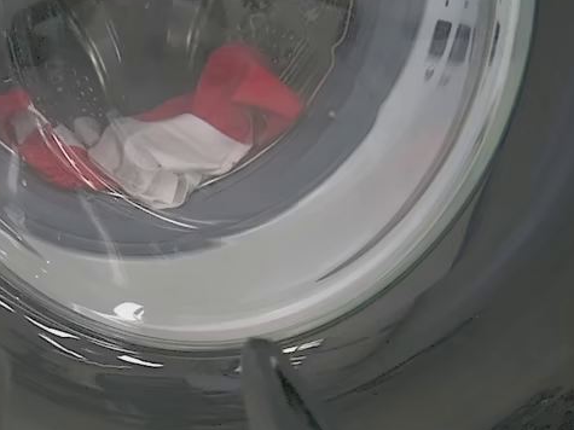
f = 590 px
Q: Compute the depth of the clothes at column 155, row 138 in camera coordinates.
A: 45.2 cm from the camera.
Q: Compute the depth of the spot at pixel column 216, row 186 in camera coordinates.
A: 44.9 cm from the camera.
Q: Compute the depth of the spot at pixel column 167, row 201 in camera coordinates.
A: 44.3 cm from the camera.
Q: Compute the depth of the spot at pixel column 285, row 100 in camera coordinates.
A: 43.8 cm from the camera.
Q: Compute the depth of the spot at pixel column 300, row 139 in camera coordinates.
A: 42.9 cm from the camera.
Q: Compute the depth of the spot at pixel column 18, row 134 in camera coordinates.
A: 39.9 cm from the camera.
